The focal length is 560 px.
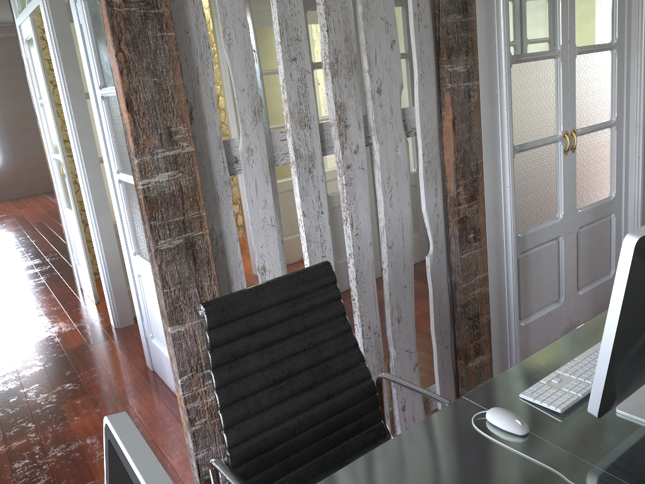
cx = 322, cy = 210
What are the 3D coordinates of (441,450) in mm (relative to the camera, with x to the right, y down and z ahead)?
(262, 529, 1233)

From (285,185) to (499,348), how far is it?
248 cm

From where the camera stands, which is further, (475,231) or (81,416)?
(81,416)

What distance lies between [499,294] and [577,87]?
115cm

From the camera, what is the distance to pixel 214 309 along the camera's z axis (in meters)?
1.45

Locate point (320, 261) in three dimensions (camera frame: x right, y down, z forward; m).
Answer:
(-0.01, 0.18, 2.04)

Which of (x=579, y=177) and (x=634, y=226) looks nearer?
(x=579, y=177)

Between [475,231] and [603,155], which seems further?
[603,155]

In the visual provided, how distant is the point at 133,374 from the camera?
128 inches

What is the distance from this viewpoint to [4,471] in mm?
2511

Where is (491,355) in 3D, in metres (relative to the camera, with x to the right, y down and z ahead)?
(0.80, 0.69, 2.64)

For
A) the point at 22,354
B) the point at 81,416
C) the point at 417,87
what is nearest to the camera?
the point at 417,87

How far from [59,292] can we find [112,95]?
2762 mm

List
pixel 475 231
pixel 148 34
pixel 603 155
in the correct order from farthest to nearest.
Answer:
pixel 603 155
pixel 475 231
pixel 148 34

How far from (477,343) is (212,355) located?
1.51m

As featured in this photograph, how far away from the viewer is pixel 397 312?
2.30 metres

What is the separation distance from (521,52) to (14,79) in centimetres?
978

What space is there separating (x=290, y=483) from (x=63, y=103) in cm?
294

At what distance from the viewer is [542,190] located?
2.79 m

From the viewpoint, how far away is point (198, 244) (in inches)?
67.5

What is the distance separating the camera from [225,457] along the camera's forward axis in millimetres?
1873

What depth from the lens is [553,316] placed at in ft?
9.76

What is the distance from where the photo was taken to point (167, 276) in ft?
5.48
